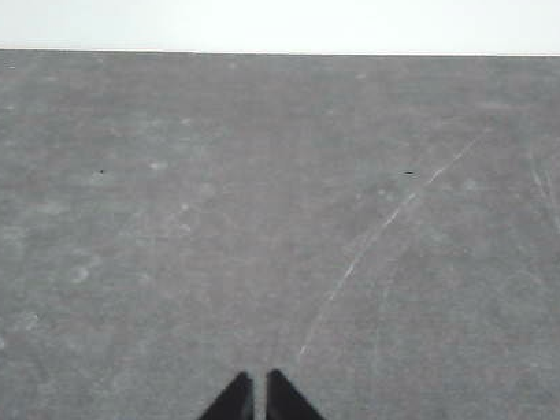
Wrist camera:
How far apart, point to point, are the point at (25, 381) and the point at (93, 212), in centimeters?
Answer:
Roughly 14.8 cm.
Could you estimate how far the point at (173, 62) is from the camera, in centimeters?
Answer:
I'd estimate 67.6 cm.
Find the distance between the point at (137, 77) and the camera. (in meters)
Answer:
About 0.628 m from the camera.
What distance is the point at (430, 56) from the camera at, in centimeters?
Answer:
Close to 72.3 cm.
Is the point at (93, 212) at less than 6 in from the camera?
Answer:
No
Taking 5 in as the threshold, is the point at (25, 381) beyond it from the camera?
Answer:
Yes
